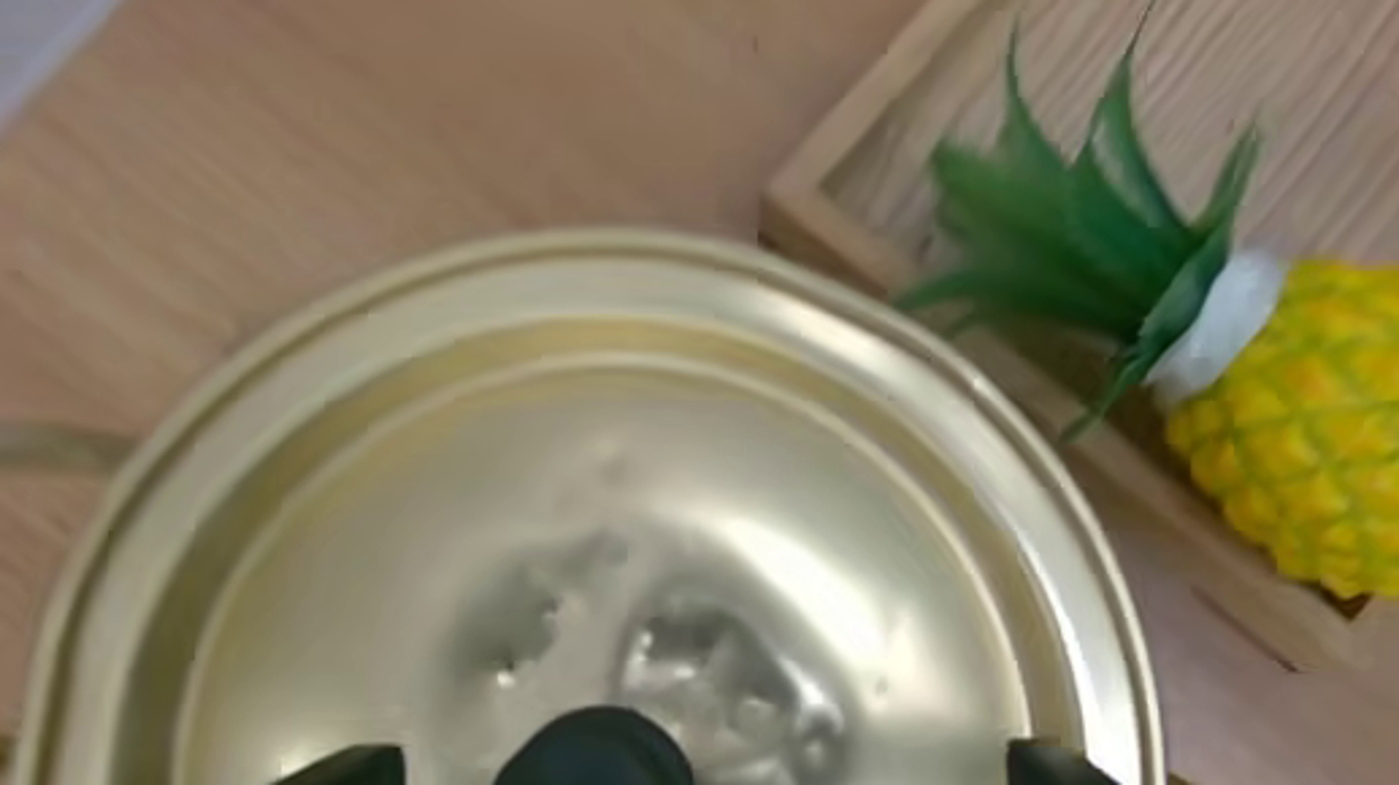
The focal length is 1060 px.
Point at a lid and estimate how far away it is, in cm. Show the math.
Location: (526, 483)
Edge pixels: (32, 698), (1155, 712)
Apparent size = sqrt((1155 - 32)^2 + (712 - 698)^2) = 1123 px
Physical size: about 16.8 cm
Depth = focal length * physical size / apparent size = 1060 * 16.8 / 1123 = 15.9 cm
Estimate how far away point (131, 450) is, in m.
0.23
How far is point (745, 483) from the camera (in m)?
0.17
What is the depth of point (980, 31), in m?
0.24
